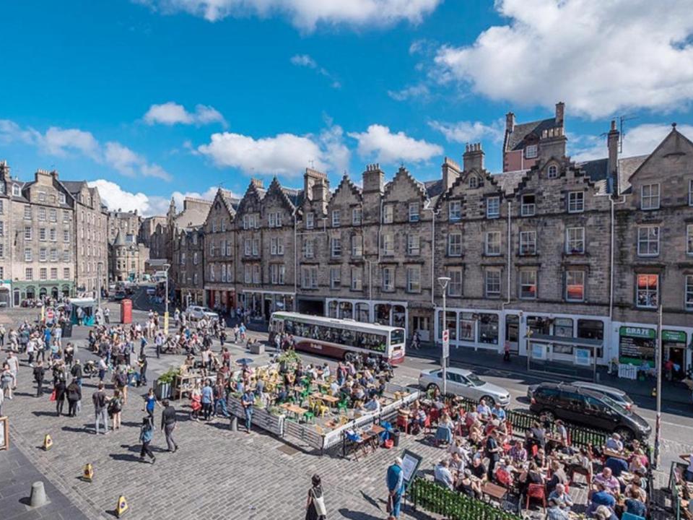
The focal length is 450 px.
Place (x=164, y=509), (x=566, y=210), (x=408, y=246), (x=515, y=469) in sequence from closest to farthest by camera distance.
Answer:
(x=164, y=509) → (x=515, y=469) → (x=566, y=210) → (x=408, y=246)

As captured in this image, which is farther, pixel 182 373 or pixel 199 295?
pixel 199 295

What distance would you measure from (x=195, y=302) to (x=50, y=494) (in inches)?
1947

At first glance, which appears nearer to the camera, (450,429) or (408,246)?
(450,429)

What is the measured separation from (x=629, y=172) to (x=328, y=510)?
31.5 metres

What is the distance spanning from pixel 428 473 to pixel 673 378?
21991mm

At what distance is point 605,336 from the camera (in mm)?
31385

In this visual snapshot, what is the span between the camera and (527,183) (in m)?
34.6

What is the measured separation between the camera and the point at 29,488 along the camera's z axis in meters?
11.8

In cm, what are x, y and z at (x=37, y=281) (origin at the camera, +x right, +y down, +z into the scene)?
(-4183, 289, 5665)

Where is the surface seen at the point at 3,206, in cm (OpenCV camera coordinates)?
(-4325, -677, 5241)

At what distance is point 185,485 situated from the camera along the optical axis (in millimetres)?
12740

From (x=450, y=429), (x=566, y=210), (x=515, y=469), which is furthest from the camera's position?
(x=566, y=210)

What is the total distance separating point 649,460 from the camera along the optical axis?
15010mm

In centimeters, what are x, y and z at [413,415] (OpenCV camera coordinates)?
(267, 630, 1835)

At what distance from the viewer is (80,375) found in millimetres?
18376

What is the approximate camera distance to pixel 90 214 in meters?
67.6

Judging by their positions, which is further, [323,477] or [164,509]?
[323,477]

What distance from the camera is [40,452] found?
14.2 meters

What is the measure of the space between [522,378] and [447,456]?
14.1 m

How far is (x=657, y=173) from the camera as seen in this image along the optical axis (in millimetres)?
29940

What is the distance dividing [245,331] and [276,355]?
13.3 m

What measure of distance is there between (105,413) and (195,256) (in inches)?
1789
